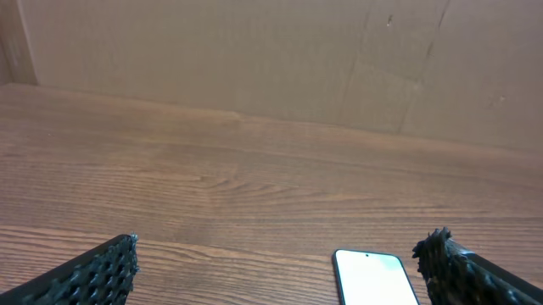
lateral correction for the phone at [374, 283]: right by 10.7 cm
EE-frame vertical error the phone at [374, 283]: down by 17.4 cm
remaining gripper advance to the phone at [374, 283]: 12.5 cm
